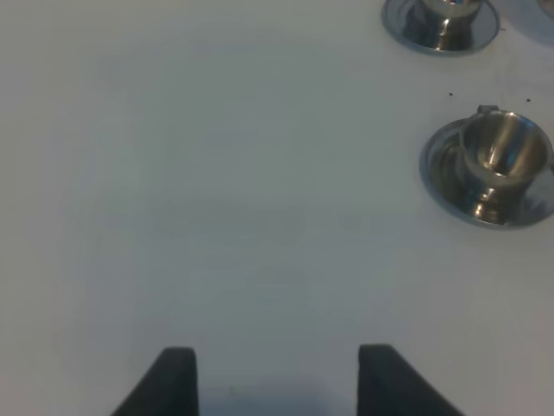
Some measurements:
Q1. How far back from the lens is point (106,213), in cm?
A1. Roughly 35.1 centimetres.

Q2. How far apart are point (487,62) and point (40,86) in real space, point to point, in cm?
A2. Roughly 28.8 centimetres.

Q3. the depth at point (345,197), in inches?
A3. Roughly 14.4 inches.

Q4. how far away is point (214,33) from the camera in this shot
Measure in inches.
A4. Roughly 17.2 inches.

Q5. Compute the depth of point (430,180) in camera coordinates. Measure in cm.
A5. Roughly 37.0 centimetres.

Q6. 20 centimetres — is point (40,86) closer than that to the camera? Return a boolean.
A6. False

